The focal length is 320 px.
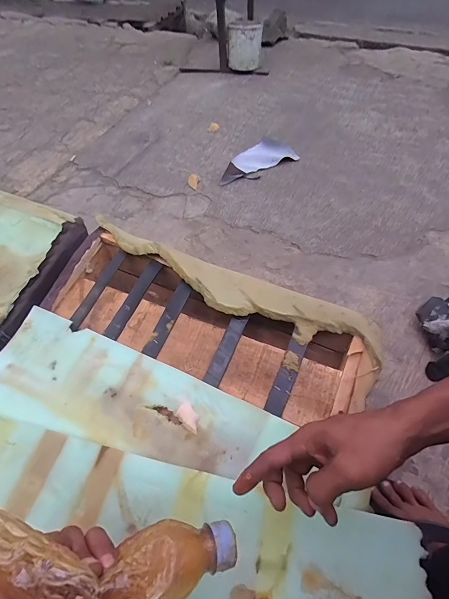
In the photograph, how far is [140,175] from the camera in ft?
3.608

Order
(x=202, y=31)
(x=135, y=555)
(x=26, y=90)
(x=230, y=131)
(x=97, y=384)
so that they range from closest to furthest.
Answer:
(x=135, y=555), (x=97, y=384), (x=230, y=131), (x=26, y=90), (x=202, y=31)

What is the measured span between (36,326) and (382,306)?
0.728m

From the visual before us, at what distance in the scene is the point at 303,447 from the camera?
0.295m

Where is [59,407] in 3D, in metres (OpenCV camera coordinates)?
(-0.241, 0.157, 0.468)

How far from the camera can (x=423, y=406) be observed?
290mm

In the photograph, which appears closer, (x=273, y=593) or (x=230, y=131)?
(x=273, y=593)

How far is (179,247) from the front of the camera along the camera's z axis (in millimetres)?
891

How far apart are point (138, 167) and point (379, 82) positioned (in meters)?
1.259

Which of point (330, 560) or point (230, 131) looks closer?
point (330, 560)

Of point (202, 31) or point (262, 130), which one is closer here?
point (262, 130)

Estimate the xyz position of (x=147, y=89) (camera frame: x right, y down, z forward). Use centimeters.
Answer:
(-38.1, -103.2, 157.8)

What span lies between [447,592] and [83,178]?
1.335 m

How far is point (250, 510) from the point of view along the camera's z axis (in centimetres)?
36.9

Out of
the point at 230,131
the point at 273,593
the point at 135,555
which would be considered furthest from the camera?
the point at 230,131

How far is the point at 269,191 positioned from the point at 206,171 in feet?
0.764

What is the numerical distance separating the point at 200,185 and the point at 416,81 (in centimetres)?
130.5

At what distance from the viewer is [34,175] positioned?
1138 millimetres

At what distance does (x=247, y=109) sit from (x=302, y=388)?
51.48 inches

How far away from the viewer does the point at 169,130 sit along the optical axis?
4.254 feet

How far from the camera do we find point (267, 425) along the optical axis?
44.1 cm

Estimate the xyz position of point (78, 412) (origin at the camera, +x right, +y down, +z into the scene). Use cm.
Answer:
(-21.1, 16.3, 46.4)

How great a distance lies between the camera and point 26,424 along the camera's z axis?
444 mm
